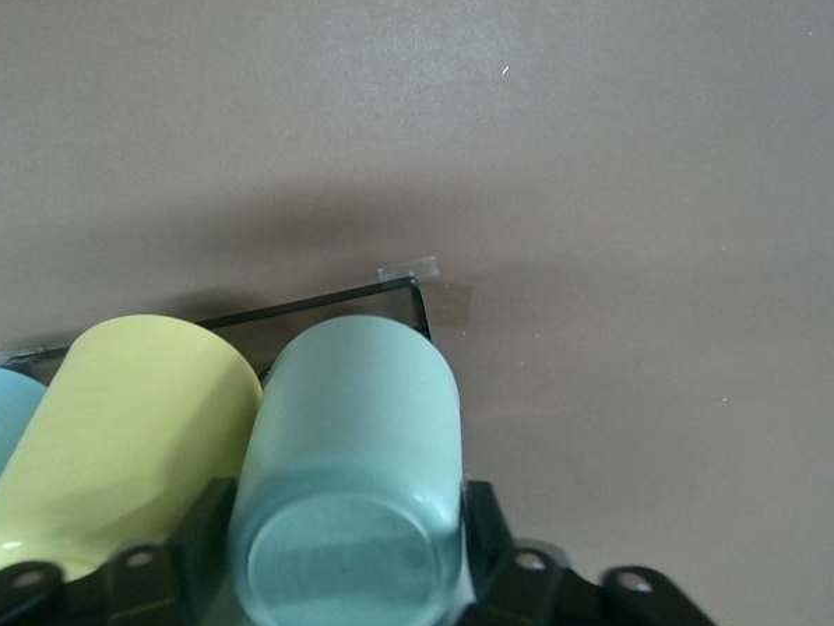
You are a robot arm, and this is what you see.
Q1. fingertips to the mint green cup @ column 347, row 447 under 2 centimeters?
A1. No

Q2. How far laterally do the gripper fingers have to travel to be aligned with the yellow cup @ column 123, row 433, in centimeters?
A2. Just about 6.4 centimeters left.

